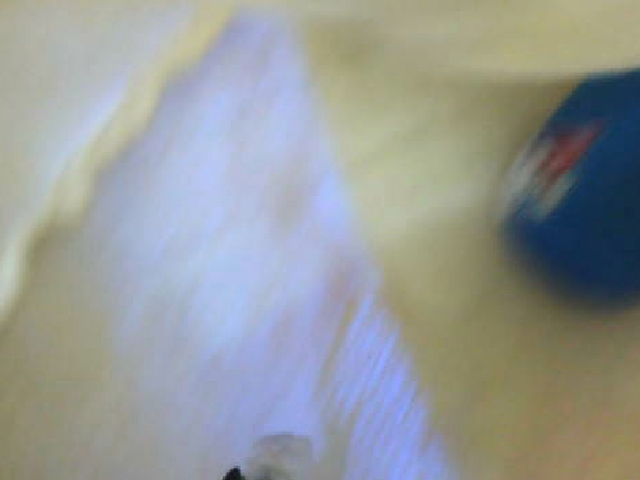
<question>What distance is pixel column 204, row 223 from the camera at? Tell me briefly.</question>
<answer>23.5 cm from the camera.</answer>
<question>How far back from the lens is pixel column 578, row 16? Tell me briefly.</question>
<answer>Pixel column 578, row 16 sits about 23.4 cm away.</answer>
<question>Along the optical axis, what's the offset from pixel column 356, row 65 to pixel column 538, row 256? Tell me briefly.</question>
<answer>Something like -3.7 cm.</answer>
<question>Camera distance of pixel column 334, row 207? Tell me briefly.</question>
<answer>I'd estimate 22.8 cm.</answer>
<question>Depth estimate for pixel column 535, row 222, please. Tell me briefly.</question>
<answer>About 21.4 cm.</answer>
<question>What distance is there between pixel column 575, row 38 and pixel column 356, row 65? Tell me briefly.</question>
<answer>Looks like 8.1 cm.</answer>
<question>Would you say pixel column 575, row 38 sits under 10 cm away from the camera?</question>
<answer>no</answer>
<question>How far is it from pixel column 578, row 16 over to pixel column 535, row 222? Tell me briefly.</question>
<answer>About 8.3 cm.</answer>
